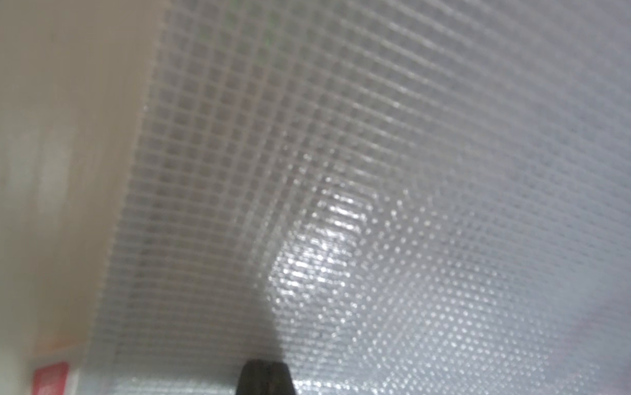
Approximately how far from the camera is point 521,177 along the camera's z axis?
92 mm

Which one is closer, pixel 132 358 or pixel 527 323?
pixel 132 358

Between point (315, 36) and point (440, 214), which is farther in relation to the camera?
point (440, 214)

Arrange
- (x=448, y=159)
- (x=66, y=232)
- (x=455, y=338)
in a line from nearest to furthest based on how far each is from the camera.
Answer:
(x=66, y=232)
(x=448, y=159)
(x=455, y=338)

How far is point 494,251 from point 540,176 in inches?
0.85

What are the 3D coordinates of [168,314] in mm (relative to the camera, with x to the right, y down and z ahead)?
(-34, 25, 76)

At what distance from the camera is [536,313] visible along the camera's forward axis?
0.396ft

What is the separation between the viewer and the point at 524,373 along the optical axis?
5.23 inches

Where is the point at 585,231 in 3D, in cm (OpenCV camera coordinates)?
(7.4, 0.9, 10.9)

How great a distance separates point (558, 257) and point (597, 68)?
5.2 cm

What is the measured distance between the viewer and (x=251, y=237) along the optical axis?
7.5 cm

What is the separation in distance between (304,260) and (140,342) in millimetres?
43

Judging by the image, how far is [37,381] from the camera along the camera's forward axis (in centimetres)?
7.4

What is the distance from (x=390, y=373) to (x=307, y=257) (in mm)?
52

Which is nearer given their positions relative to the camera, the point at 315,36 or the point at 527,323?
the point at 315,36

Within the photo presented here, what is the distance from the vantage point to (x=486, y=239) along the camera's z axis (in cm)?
10.0

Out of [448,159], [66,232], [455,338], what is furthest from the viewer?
[455,338]

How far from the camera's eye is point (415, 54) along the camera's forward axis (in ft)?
0.221

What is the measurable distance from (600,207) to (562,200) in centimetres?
1.3

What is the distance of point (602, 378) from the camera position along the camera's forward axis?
146 millimetres

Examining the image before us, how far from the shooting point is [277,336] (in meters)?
0.090

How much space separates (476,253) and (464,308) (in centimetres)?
1.9

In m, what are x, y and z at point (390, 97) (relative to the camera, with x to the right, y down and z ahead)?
(0.014, -0.018, 0.070)
